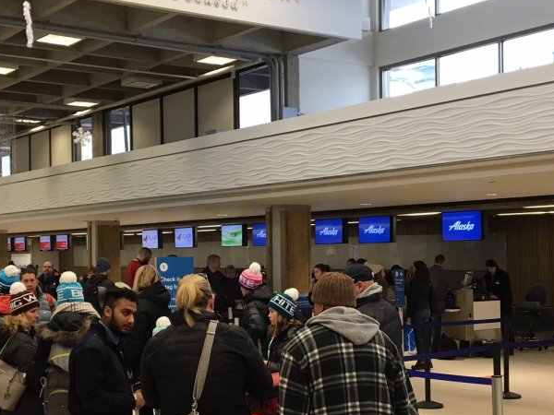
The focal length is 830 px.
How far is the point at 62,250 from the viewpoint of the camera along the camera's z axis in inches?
1115

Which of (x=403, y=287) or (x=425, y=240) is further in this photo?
(x=425, y=240)

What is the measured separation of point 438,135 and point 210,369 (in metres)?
7.09

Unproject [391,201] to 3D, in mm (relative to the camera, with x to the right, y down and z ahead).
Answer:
(2103, -103, 15188)

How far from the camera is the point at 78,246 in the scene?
1099 inches

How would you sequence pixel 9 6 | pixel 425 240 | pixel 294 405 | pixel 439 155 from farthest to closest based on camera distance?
pixel 425 240
pixel 9 6
pixel 439 155
pixel 294 405

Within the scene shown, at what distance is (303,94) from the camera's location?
16.3 m

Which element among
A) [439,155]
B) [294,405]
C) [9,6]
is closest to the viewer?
[294,405]

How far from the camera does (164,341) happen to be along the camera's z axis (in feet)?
12.2

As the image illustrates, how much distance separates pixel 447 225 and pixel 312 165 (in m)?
5.12

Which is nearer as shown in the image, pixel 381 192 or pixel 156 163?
pixel 381 192

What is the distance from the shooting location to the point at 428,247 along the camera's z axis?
20.1 meters

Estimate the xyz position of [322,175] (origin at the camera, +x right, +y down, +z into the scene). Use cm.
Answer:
(66, -46, 1205)

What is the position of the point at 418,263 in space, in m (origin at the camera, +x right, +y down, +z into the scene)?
(2.36, 0.94, 13.78)

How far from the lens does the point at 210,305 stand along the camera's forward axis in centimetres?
383

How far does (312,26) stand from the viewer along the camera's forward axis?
12.9 meters

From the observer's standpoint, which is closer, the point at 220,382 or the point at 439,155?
the point at 220,382

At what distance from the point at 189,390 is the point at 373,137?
25.7 ft

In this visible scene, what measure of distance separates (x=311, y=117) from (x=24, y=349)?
24.1 feet

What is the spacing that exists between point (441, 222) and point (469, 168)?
889cm

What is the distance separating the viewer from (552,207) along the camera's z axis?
16134 millimetres

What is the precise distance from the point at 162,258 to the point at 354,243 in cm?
823

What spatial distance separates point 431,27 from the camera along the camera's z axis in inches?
631
